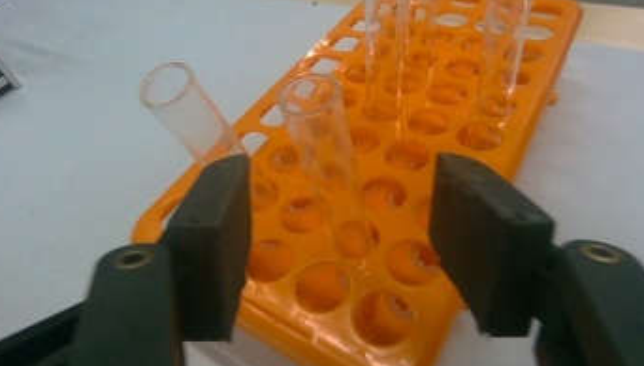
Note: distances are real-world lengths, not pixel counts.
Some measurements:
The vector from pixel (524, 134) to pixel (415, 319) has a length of 96 millimeters.
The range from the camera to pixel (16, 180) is 265 millimeters.
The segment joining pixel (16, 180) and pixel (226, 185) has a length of 255 millimeters.
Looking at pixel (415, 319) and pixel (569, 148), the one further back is pixel (569, 148).
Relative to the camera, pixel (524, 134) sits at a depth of 173 millimeters.
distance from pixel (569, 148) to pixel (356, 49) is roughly 129 millimeters
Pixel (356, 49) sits 227 millimeters from the camera.
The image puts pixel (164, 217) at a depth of 167 millimeters.
